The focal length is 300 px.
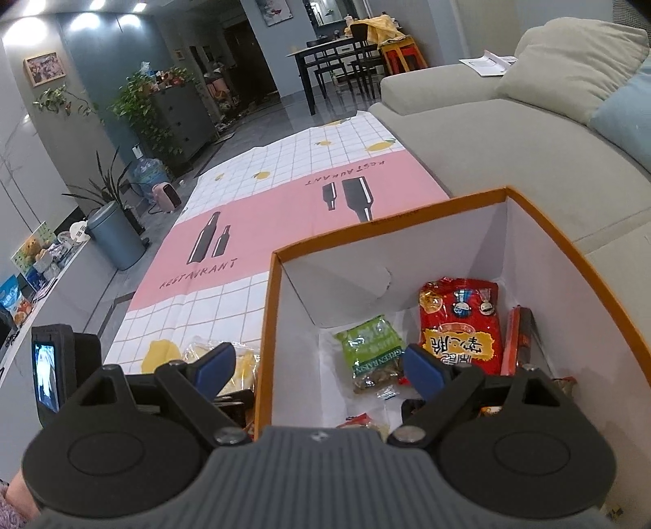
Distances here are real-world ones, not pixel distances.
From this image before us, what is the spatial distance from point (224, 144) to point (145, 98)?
1156mm

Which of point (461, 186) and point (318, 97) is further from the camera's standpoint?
point (318, 97)

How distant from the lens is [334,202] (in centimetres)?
50.2

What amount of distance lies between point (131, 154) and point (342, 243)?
2853 millimetres

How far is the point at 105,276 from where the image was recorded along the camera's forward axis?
5.040ft

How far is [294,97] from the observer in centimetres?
406.1

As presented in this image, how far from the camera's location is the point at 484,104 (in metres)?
0.669

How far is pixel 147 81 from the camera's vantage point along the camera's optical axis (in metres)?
2.234

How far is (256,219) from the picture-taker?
54.9 centimetres

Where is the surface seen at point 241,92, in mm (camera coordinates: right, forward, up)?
(-1467, 4689, 3278)

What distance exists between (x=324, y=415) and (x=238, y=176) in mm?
699

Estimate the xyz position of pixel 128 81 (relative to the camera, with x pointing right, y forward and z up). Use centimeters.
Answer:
(-195.5, 213.4, 192.9)

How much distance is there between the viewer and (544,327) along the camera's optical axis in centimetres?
20.1

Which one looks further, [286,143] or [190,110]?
[190,110]

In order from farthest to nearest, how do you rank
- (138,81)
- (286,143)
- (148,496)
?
1. (138,81)
2. (286,143)
3. (148,496)

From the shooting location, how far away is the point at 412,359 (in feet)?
0.366

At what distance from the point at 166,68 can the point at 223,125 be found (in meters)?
1.285

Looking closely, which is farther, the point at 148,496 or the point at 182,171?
the point at 182,171

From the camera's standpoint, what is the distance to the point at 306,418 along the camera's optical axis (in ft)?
0.684

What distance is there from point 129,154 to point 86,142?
0.532 metres

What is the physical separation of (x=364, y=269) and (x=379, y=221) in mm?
46

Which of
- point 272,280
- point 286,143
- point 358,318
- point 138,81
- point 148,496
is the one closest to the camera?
point 148,496

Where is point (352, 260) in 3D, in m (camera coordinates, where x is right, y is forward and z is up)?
(0.025, 0.250, 0.011)
